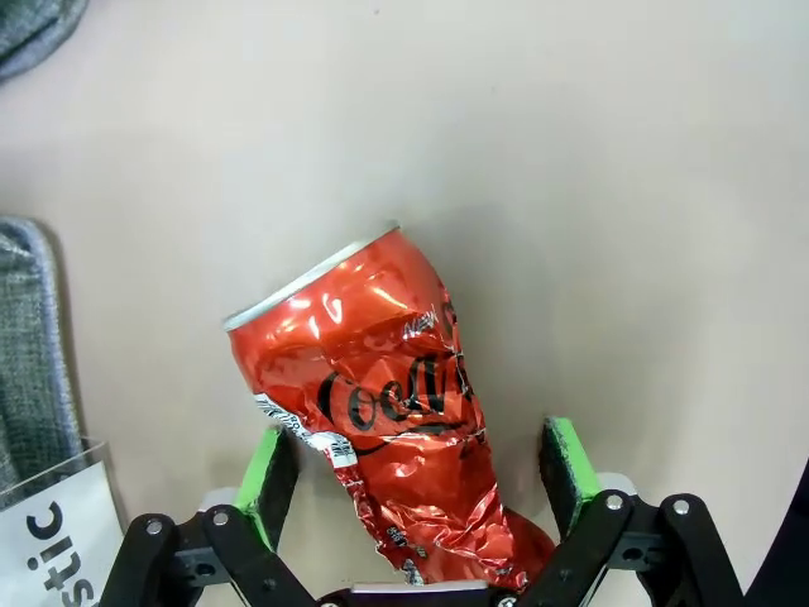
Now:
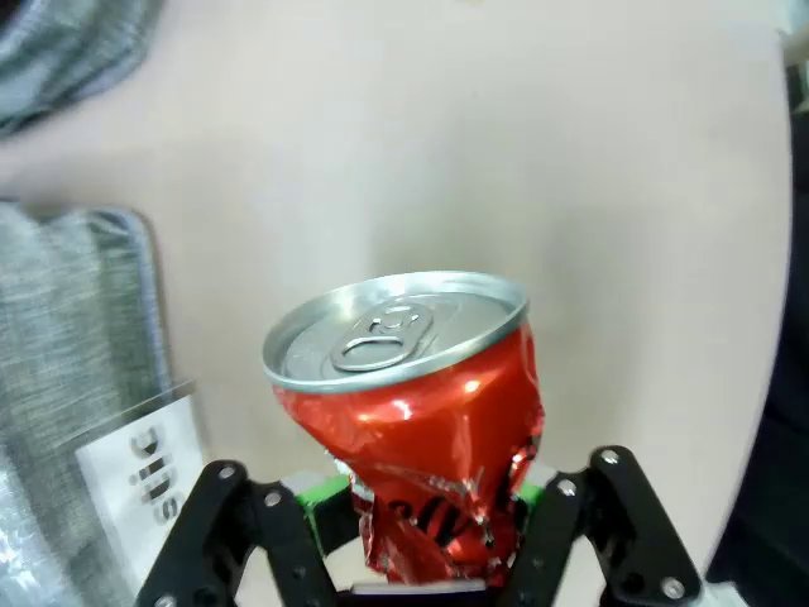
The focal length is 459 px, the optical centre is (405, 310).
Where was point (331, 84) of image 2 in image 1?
[293, 64]
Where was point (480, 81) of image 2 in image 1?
[500, 73]
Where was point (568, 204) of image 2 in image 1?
[606, 251]
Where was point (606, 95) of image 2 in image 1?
[662, 109]
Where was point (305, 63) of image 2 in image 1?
[260, 36]
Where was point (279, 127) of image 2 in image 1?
[219, 121]
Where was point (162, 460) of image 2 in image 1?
[68, 540]
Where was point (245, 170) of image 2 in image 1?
[171, 178]
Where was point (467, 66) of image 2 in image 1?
[482, 51]
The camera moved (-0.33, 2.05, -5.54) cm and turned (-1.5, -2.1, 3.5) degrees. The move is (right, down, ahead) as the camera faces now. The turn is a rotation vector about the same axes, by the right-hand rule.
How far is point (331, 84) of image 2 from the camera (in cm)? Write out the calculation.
Same point in image 1: (293, 64)
Lens distortion: too large to triangulate
Estimated depth: about 18.2 cm
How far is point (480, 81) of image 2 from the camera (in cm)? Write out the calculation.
Same point in image 1: (500, 73)
Lens distortion: too large to triangulate
Estimated depth: about 18.1 cm
